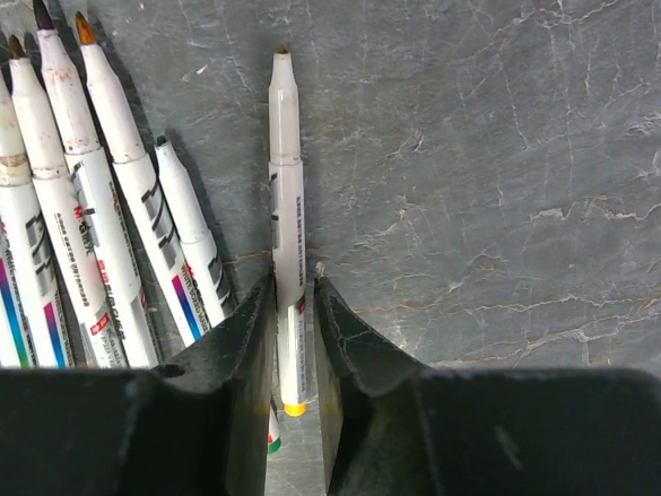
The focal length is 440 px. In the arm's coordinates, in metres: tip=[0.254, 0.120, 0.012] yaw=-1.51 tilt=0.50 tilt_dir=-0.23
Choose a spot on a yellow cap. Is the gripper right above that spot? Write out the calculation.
Yellow cap: at (295, 410)
Where the gripper would land: (293, 291)
Gap right in the picture: about 0.000 m
Gap up in the picture: about -0.050 m
Picture right, in the arm's axes = (cos(yaw), sin(yaw)) = (cos(-1.51), sin(-1.51)) = (0.061, -0.998)
Picture up, in the arm's axes = (-sin(yaw), cos(yaw)) = (0.998, 0.061)
Move = gap right * picture right + gap up * picture up = 0.000 * (0.061, -0.998) + (-0.050) * (0.998, 0.061) = (-0.050, -0.003) m
Goal = tip + move = (0.254, 0.120) + (-0.050, -0.003) = (0.204, 0.117) m
Length of the move = sqrt((-0.050)^2 + (-0.003)^2) = 0.050 m
Lined up (within 0.02 m)? 0.050 >= 0.02, so no
